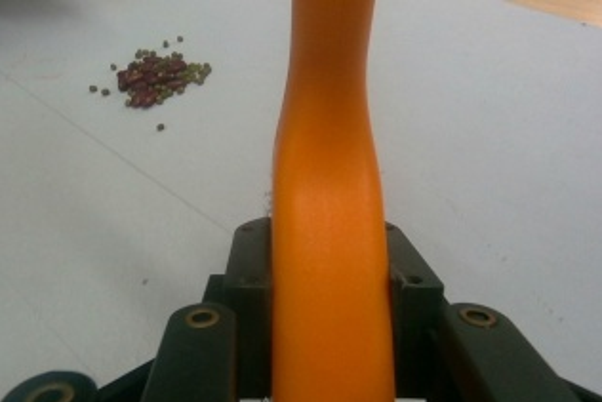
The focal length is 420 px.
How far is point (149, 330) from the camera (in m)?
0.191
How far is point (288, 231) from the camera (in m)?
0.083
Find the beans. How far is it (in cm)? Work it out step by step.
Location: (153, 79)
Endpoints: (119, 79), (204, 79)
Size in the image = 204 - 119 = 85 px
Real size ~ 6.2 cm
Depth = focal length * real size / size in the image = 420 * 6.2 / 85 = 30.6 cm
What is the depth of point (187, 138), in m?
0.263
